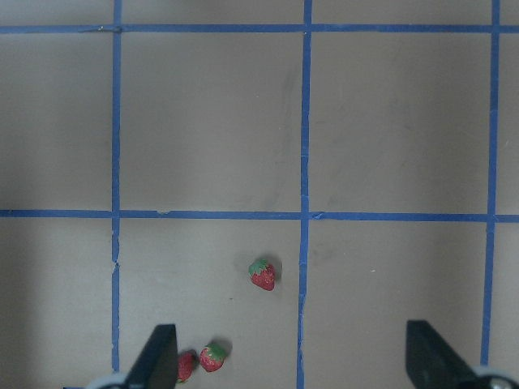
Q: Tell me the along-axis distance from the gripper's tips to the strawberry at (262, 271). Use m. Tell me briefly.
A: 0.288 m along the approach axis.
Q: need to line the fingers up with the strawberry at (262, 271), which way, left or right? Answer in a sentence.
A: The answer is left.
